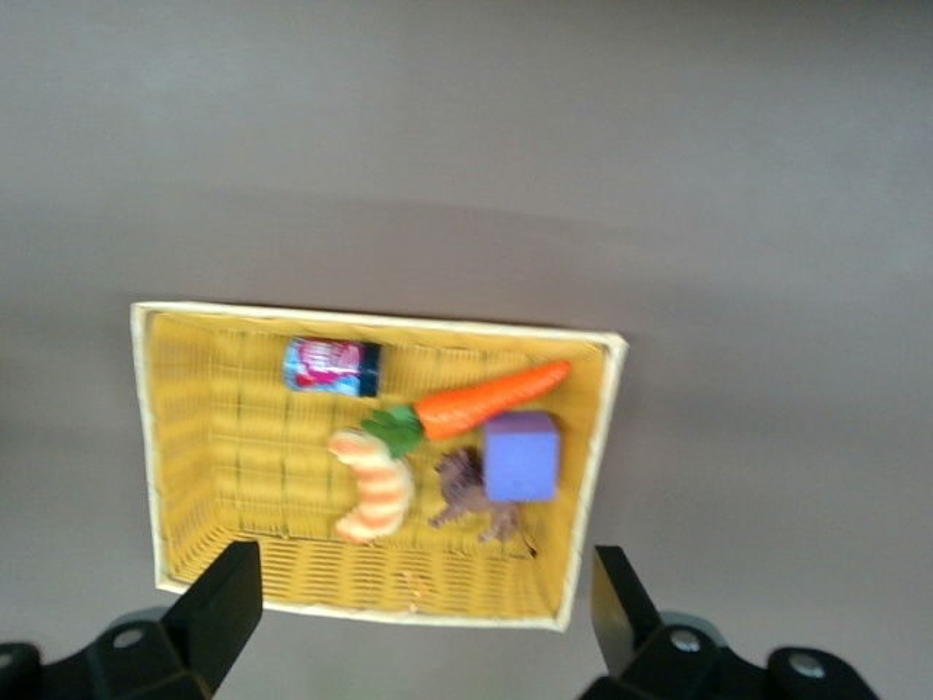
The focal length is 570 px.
Estimate how much forward motion is left before the fingertips draw level with the yellow basket @ (241, 467).
a) 378 mm
b) 173 mm
c) 827 mm
a
Measure the sideways offset of the yellow basket @ (241, 467) from the jaws.
a) 209 mm right
b) 209 mm left
b
By how much, and which way, is the striped croissant toy @ (384, 477) off to the side of the gripper?
a) 64 mm right
b) 64 mm left
b
